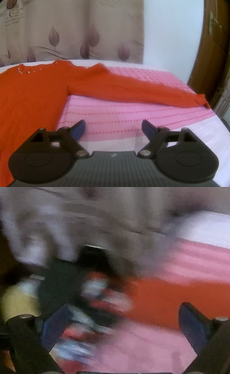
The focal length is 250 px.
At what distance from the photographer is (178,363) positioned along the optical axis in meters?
0.21

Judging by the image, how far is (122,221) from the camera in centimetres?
48.5

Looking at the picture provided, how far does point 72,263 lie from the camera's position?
626mm

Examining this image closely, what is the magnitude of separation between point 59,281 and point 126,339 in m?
0.40

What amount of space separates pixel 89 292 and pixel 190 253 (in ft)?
1.04

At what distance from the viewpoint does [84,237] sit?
0.64 metres

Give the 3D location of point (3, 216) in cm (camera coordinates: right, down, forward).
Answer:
(-30.4, -16.3, 61.4)

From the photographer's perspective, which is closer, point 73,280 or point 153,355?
point 153,355

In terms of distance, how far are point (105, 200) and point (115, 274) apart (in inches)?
7.64

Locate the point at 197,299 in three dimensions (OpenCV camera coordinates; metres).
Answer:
(0.084, 0.021, 0.248)

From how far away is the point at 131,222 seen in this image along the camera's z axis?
18.32 inches

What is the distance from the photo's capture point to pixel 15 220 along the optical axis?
2.079 feet

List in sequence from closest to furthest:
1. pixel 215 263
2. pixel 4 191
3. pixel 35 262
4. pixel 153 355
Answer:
pixel 153 355
pixel 215 263
pixel 4 191
pixel 35 262

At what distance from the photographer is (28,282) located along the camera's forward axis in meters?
0.67

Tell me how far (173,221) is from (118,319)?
0.778 ft

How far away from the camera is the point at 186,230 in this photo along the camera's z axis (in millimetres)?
379

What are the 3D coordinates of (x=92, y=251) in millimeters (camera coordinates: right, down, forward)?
(-56, -70, 614)

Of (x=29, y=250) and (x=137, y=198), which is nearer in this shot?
(x=137, y=198)

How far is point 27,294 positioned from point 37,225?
193 millimetres

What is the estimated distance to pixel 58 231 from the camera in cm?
67.7

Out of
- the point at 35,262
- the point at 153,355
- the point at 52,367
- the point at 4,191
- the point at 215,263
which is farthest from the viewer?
the point at 35,262

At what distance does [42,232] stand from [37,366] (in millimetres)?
653

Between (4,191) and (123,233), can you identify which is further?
(4,191)
